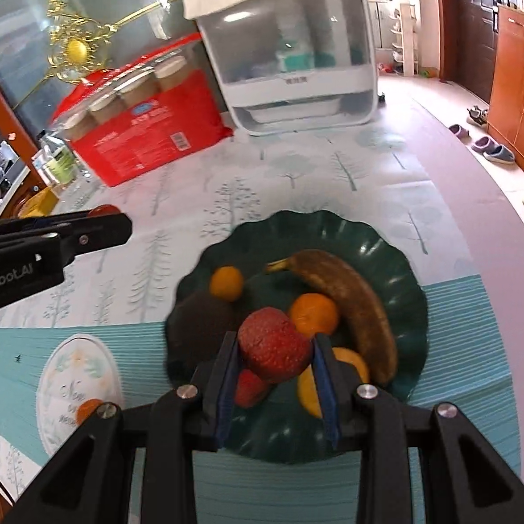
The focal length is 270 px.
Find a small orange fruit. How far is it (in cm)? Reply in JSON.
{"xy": [226, 282], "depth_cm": 25.7}
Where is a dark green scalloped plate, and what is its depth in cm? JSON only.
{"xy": [275, 431], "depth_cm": 19.0}
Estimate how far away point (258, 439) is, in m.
0.184
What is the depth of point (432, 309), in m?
0.224
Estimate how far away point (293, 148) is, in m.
0.404
